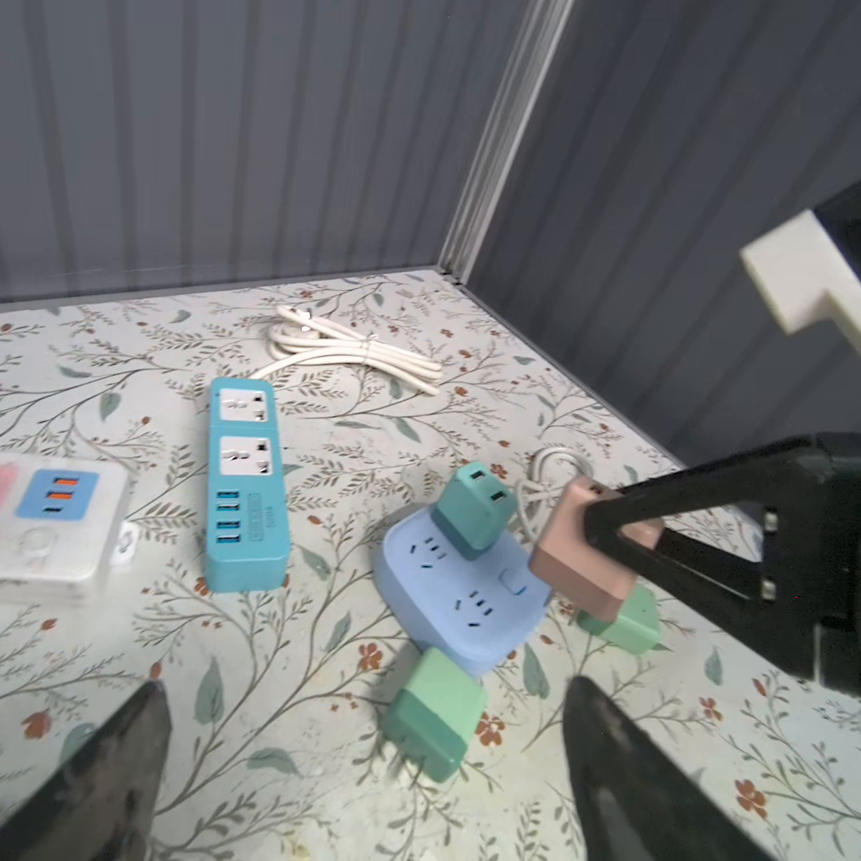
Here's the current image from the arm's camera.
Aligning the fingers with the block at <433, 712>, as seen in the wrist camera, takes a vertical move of 14.4 cm down.
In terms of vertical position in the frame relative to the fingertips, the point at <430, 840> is further down.
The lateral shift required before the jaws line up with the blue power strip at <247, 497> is 7.2 cm to the left.
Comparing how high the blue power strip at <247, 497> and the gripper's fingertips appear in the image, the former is higher.
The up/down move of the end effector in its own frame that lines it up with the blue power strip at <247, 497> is 8.5 cm down.
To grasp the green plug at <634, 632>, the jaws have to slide right.
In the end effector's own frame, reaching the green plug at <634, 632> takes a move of 18.1 cm to the right, 16.8 cm down and 16.7 cm forward.
